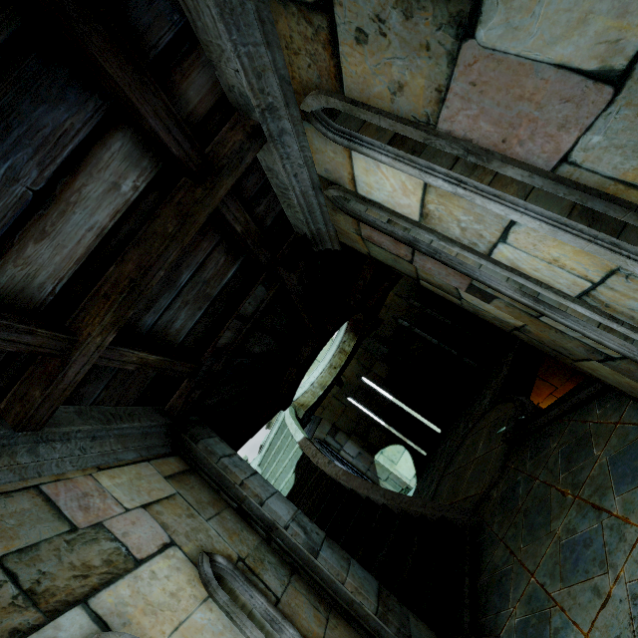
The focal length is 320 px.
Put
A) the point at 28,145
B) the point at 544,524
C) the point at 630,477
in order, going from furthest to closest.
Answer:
1. the point at 544,524
2. the point at 630,477
3. the point at 28,145

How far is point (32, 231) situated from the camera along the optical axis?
193 centimetres

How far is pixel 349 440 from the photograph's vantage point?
37.8 ft

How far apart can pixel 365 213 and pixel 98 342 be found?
2.55 metres

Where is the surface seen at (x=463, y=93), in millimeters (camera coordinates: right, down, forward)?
(696, -1091, 1542)

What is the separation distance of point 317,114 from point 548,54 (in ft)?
4.82

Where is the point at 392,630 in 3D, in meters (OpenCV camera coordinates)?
(0.69, 2.92, 2.99)

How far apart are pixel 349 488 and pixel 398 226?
559 cm

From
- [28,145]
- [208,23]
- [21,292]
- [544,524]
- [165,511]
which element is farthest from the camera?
[544,524]

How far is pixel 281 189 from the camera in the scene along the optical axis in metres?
3.43

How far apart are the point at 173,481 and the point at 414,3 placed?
3.91 meters

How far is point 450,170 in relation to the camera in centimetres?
202

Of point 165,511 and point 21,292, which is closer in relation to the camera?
point 21,292

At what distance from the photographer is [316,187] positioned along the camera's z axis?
3281 mm

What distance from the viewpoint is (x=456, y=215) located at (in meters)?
2.35

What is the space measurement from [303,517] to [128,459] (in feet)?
6.71

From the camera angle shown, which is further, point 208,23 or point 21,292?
point 21,292

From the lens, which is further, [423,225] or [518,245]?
[423,225]

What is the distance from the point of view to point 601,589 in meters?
2.56

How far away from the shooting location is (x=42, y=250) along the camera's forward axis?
79.9 inches

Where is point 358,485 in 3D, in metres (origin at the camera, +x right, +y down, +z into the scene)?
(0.79, 3.34, 6.38)

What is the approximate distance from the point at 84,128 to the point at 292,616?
3.77 m

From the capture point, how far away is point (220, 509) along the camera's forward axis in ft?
10.6
